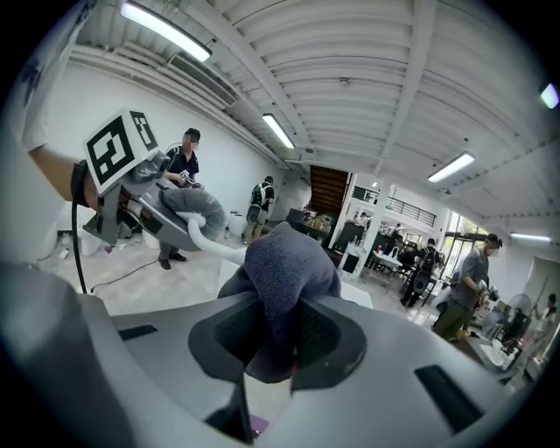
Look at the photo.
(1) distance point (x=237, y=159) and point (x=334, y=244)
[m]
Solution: Around 3.592 metres, point to point.
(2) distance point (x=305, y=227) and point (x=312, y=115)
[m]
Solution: Around 2.757 metres, point to point.
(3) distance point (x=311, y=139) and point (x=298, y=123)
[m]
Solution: Around 0.681 metres, point to point.
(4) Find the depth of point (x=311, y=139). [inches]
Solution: That's 109.4 inches.
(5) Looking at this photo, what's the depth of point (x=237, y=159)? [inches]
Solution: The depth is 122.9 inches.
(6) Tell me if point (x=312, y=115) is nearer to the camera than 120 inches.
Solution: yep
